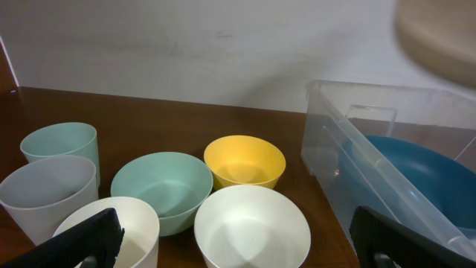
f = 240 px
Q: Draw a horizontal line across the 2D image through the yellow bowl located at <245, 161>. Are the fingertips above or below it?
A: Below.
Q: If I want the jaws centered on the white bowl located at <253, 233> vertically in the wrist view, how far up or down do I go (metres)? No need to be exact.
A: Down by 0.16 metres.
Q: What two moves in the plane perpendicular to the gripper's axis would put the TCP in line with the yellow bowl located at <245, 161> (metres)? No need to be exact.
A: Right by 0.01 metres / down by 0.15 metres.
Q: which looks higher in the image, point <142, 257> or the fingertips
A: The fingertips.
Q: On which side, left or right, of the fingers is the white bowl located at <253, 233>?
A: Right.
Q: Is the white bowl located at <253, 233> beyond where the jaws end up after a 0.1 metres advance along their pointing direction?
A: Yes.
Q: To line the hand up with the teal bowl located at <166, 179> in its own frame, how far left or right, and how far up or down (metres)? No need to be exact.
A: Left by 0.10 metres / down by 0.14 metres.
